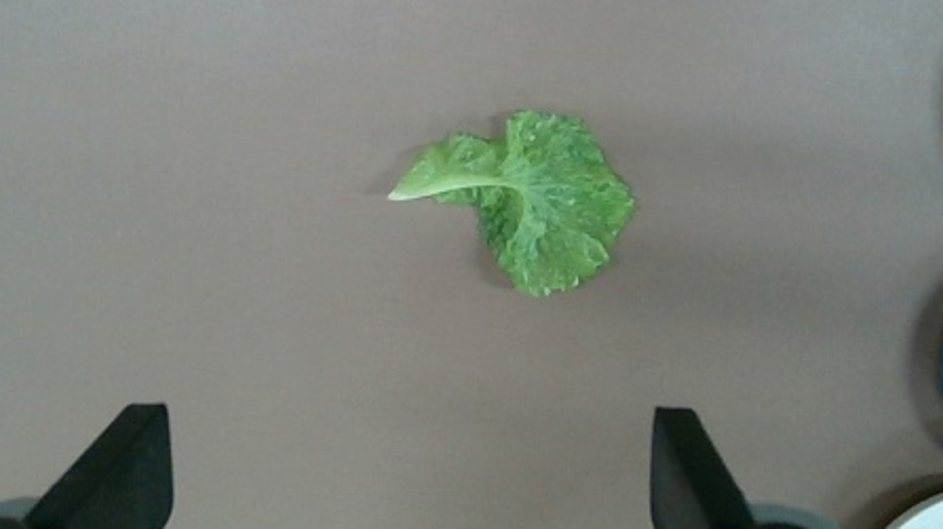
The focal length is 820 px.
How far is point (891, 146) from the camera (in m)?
0.60
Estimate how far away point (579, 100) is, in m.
0.59
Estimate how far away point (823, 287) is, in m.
0.62
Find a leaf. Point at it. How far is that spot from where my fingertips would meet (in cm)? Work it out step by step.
Where the fingertips would meet: at (411, 454), depth ≈ 16.4 cm
Leaf: at (543, 188), depth ≈ 58.5 cm
Ahead = object depth − fingertip depth = 58.5 − 16.4 = 42.1 cm
Right of the fingertips ≈ 6.8 cm
Down from the fingertips ≈ -3.2 cm
Distance = √(ahead² + right² + down²) = √(42.1² + 6.8² + (-3.2)²) = 42.8 cm
